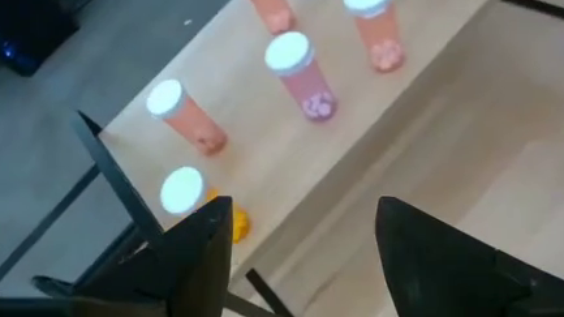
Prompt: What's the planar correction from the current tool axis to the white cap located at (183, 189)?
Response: 5 cm to the left and 5 cm down

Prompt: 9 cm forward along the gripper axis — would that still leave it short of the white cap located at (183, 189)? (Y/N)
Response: Y

